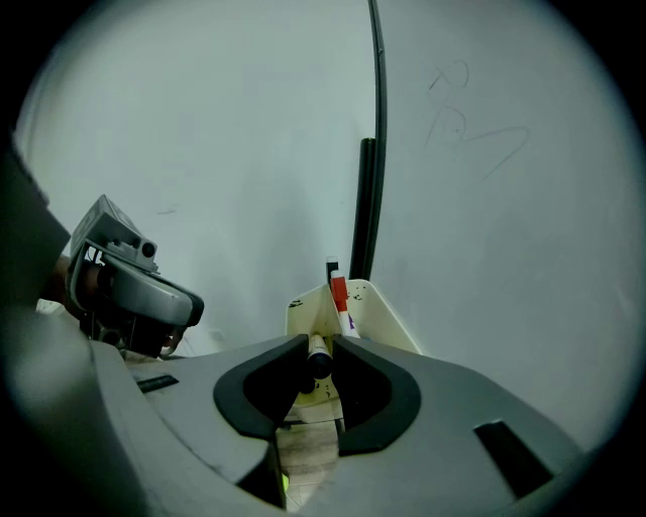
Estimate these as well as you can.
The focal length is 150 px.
### What is the range offset of the red pen at (338,292) behind point (404,340)?
39 mm, approximately.

### How far is point (298,145) from where the picture was taken?
Close to 451 mm.

### Which one is deeper in the image, the marker at (319,354) or point (276,166)?
Point (276,166) is further.

### camera to point (414,232) distance pls
Point (414,232) sits about 106 mm away.

### Under 800 mm from the camera, point (342,144)?
yes

### What's the camera's distance to point (388,231)?
Its depth is about 143 mm.

### What's the camera depth reading for point (316,241)?
Around 598 mm.

